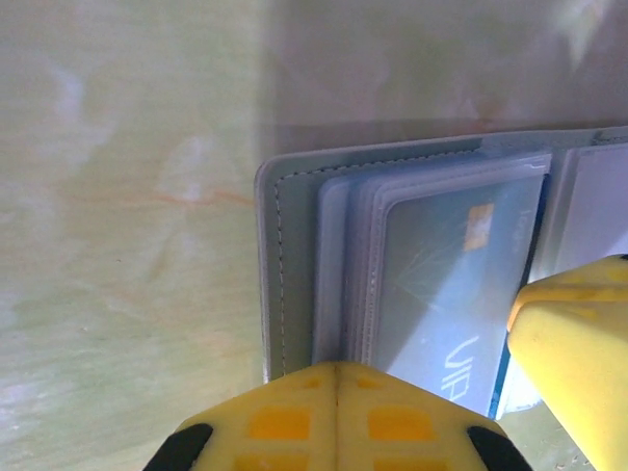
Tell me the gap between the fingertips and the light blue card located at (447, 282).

0.031 metres

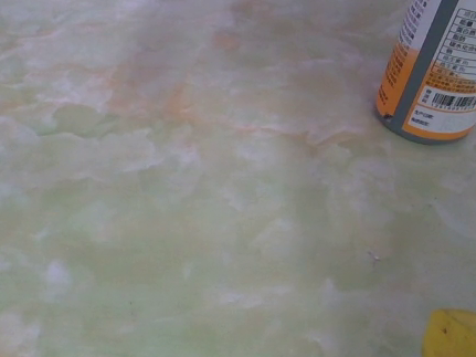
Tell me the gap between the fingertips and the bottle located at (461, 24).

0.162 metres

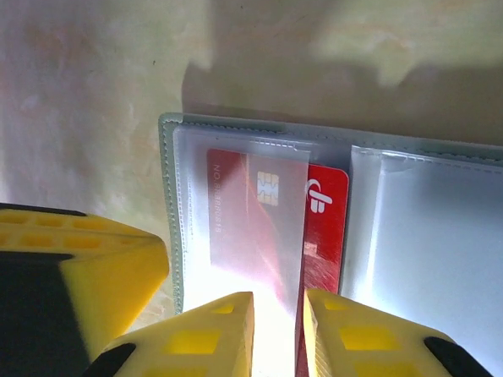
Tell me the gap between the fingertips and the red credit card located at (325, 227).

0.026 metres

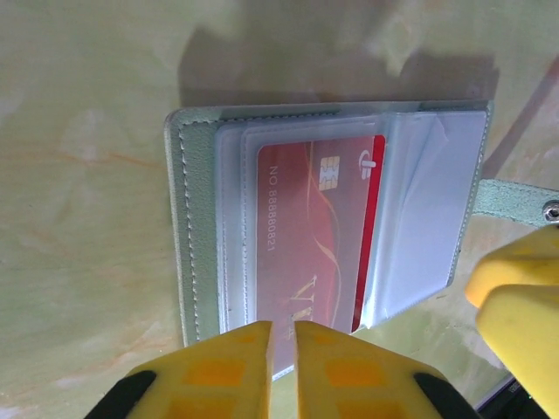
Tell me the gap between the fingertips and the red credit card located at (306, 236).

0.029 metres

